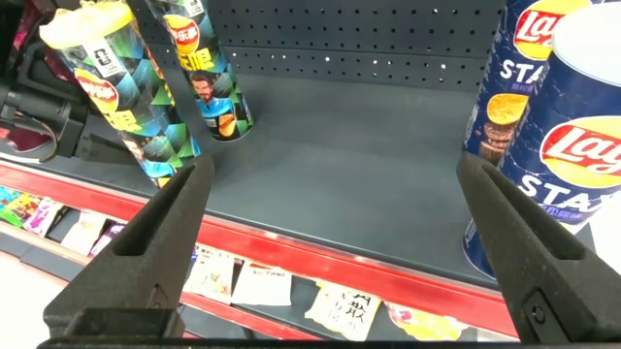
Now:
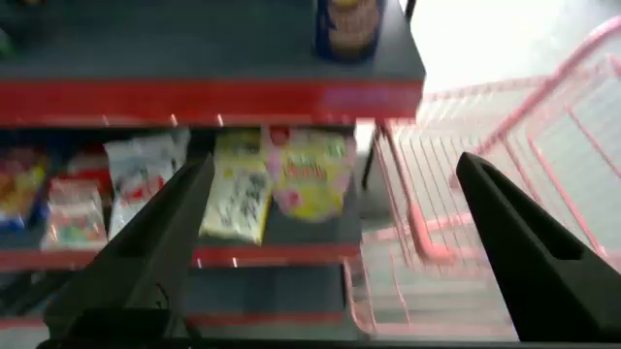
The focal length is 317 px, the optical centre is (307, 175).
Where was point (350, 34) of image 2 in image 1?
hidden
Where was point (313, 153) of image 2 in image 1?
hidden
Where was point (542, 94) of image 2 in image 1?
out of view
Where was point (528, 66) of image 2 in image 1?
out of view
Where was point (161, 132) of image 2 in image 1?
hidden
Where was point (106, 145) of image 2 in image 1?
hidden
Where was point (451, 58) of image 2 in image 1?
out of view
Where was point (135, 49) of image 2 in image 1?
[295, 203]
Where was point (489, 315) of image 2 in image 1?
out of view
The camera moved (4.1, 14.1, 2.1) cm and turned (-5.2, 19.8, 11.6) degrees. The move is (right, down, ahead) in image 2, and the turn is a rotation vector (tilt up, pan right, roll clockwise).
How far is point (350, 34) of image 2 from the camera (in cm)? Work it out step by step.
In image 1: hidden, so can't triangulate
Depth: about 27.2 cm
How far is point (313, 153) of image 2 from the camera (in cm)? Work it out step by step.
In image 1: hidden, so can't triangulate
Depth: about 55.8 cm
